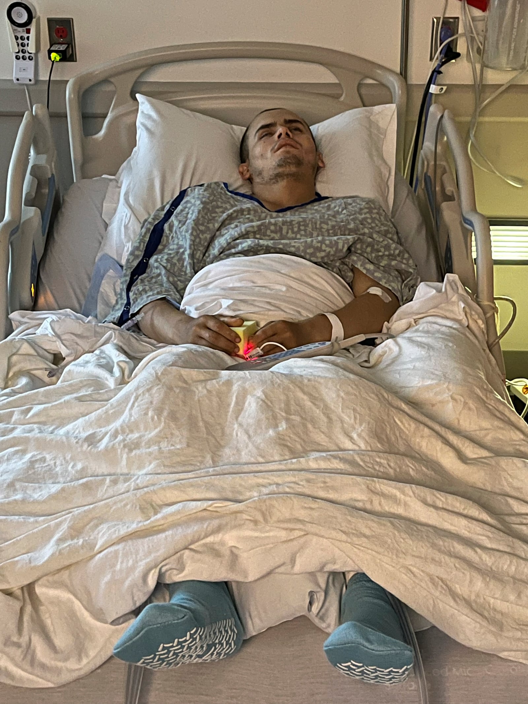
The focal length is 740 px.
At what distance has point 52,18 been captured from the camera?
2594 mm

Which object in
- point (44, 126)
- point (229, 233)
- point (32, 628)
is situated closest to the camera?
point (32, 628)

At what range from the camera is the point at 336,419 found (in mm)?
1279

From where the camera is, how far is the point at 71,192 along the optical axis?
2.44m

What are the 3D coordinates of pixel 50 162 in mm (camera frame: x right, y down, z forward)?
(-700, -623, 2418)

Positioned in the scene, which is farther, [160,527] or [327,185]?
[327,185]

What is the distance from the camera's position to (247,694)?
103 centimetres

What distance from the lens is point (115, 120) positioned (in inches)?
101

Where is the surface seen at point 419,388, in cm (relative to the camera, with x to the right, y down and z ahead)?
(31, 7, 146)

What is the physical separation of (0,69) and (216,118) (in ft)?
2.64

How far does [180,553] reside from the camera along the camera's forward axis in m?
1.10

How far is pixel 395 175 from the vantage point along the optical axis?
7.95ft

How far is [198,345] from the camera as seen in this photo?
1617 millimetres

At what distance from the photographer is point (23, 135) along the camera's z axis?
2.16 meters

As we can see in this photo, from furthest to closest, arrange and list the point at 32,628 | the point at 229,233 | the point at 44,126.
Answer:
1. the point at 44,126
2. the point at 229,233
3. the point at 32,628

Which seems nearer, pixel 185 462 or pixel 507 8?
pixel 185 462

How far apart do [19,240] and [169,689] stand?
141cm

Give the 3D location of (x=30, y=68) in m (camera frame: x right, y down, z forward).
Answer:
(-0.83, -1.01, 2.62)

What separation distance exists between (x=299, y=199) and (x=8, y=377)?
3.37 feet

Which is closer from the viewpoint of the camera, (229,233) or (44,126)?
(229,233)

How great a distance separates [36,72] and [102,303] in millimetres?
1098

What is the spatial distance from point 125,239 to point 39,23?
987 millimetres

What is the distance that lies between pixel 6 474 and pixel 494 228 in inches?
85.3
